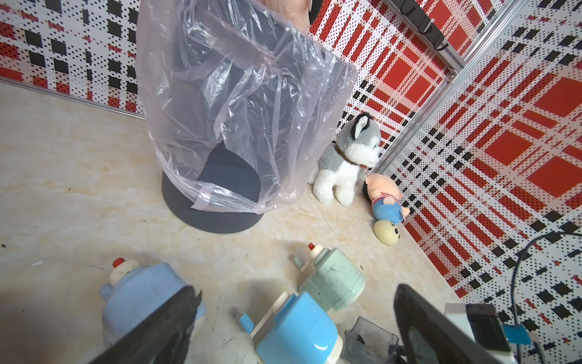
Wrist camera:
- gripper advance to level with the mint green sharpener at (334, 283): 13.0 cm.
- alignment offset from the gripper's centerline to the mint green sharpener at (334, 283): Right 5.6 cm, down 16.0 cm.
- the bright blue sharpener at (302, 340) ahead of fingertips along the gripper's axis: 5.3 cm.
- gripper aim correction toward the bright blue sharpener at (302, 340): Right 0.8 cm, down 13.9 cm.
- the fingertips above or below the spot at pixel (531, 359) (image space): Above.
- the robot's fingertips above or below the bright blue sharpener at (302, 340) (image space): Above.
